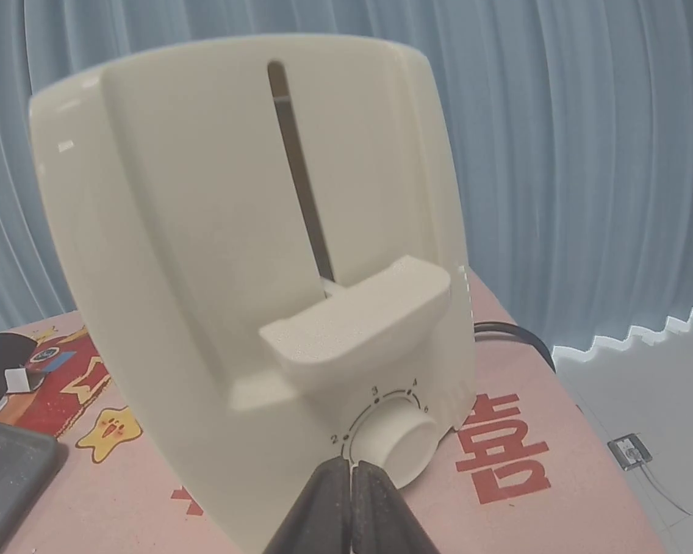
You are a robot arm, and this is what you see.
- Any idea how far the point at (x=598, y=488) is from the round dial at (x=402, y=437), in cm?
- Approximately 9.1 centimetres.
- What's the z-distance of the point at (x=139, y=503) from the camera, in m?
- Approximately 0.121 metres.
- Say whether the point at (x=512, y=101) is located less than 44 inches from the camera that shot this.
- Yep.
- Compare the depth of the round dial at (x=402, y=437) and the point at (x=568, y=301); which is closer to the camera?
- The round dial at (x=402, y=437).
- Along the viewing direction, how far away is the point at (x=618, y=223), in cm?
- Approximately 84.4 centimetres.
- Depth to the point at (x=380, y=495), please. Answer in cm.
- Approximately 6.7 centimetres.
